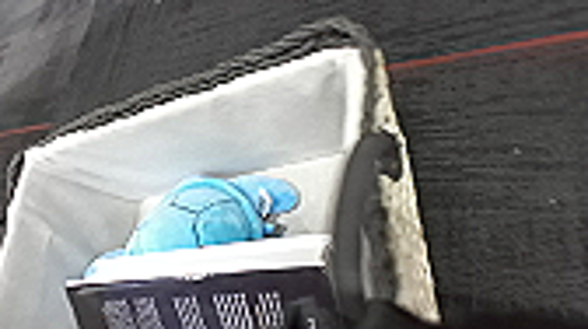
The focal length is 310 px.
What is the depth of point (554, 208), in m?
0.252
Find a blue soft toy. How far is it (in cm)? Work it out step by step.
Position in the image: (211, 215)
Opposite edges: (144, 219), (297, 200)
Size in pixels = sqrt((297 - 144)^2 + (219 - 200)^2) = 154 px
Real size ≈ 16.2 cm
Depth = focal length * real size / size in pixels = 310 * 16.2 / 154 = 32.6 cm
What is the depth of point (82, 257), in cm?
35.9
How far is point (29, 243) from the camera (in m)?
0.318
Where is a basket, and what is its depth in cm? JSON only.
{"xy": [218, 131], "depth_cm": 29.3}
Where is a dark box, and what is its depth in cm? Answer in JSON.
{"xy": [194, 299], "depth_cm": 22.4}
